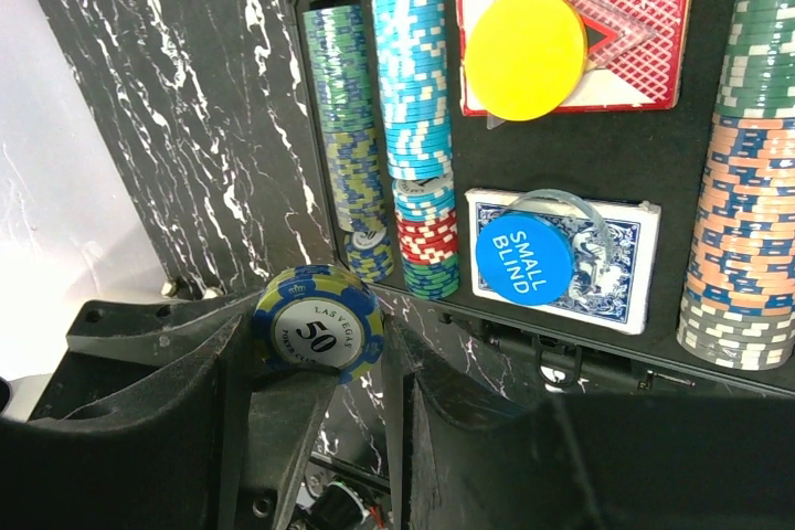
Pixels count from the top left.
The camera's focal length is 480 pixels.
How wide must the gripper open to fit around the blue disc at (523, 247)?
roughly 1.9 inches

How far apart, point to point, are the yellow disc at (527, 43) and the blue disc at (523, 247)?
I get 3.6 inches.

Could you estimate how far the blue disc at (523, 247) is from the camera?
I'd say 9.2 inches.

